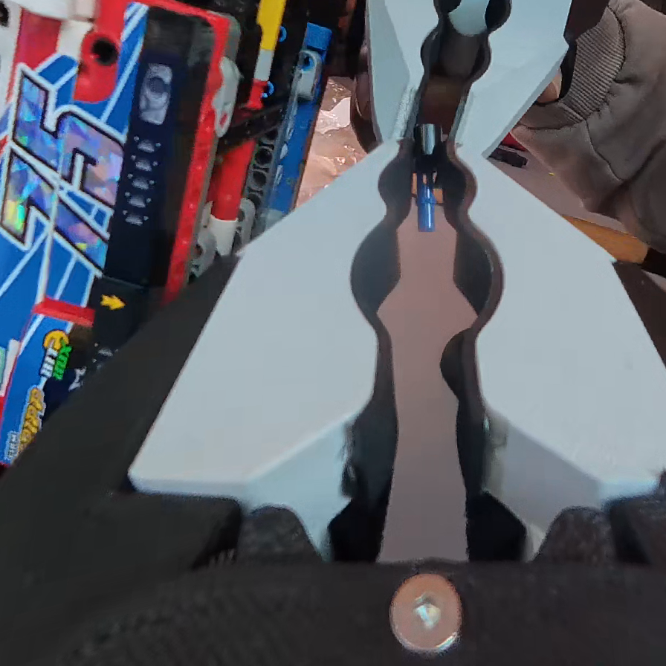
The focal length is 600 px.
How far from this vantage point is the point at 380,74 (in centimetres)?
15.8

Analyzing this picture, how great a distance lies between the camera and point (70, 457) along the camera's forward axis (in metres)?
0.076

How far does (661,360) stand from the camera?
0.246 ft

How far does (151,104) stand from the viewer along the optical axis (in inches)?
4.26

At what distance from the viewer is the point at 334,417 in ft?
0.247

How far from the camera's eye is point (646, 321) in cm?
8.0

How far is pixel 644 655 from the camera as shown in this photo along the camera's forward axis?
51mm
